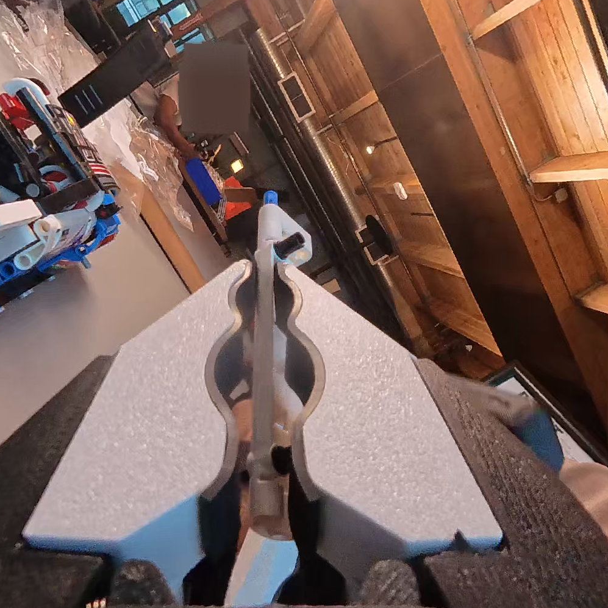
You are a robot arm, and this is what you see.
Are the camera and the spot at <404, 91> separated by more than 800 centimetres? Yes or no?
No

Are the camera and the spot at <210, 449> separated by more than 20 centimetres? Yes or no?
No

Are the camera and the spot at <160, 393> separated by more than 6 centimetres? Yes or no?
Yes

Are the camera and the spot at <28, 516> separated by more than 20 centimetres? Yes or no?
No

